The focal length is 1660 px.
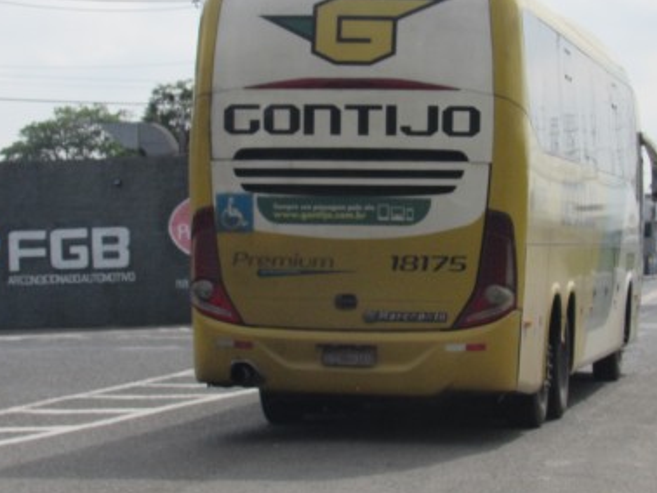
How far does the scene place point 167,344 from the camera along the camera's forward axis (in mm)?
28348

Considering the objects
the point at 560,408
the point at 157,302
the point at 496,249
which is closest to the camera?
the point at 496,249

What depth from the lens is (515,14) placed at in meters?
12.9

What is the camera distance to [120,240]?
40.8m

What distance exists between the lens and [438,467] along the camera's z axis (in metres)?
11.7

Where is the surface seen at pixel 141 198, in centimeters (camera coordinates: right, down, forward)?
(-456, -117, 4061)

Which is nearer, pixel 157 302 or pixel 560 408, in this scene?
pixel 560 408

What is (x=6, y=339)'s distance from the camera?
34.6m

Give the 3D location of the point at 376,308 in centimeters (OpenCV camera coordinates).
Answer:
(37, 48, 1289)

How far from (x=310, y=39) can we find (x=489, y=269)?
2298mm

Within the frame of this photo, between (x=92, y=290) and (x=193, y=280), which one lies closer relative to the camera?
(x=193, y=280)

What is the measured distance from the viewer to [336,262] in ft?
42.4

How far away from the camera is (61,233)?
41.2 meters

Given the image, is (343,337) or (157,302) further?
(157,302)

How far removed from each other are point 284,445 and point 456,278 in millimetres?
1887

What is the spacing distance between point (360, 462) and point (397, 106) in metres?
2.80

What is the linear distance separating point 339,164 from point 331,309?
3.74ft

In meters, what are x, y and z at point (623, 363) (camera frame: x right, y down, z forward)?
(3.99, 1.59, 22.42)

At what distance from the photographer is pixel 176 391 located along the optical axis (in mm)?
18041

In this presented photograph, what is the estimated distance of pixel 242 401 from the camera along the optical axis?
55.2 feet

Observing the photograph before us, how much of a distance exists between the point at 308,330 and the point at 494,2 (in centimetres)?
295

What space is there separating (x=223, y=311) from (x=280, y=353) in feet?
1.92

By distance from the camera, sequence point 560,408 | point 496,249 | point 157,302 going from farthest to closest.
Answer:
1. point 157,302
2. point 560,408
3. point 496,249
